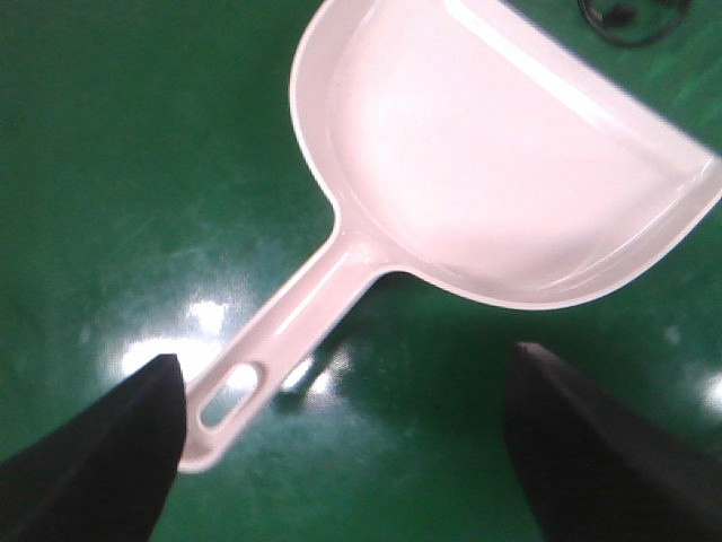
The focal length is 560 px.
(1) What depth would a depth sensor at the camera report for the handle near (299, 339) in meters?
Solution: 0.250 meters
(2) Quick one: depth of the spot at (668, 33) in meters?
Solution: 0.326 meters
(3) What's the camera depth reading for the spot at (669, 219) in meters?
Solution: 0.294 meters
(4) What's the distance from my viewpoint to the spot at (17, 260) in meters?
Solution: 0.351 meters
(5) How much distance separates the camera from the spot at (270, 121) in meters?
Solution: 0.344 meters
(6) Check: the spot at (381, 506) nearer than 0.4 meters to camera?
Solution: yes
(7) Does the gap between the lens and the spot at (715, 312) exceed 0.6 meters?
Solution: no
